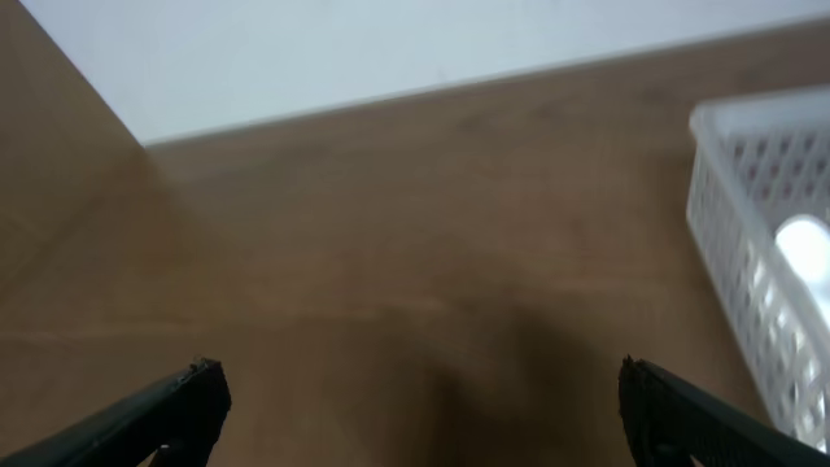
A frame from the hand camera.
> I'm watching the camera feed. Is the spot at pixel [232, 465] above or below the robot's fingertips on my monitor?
below
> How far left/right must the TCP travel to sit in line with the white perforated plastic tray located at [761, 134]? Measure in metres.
0.225 m right
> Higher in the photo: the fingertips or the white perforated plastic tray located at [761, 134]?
the white perforated plastic tray located at [761, 134]
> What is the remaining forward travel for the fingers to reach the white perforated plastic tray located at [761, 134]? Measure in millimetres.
204 mm
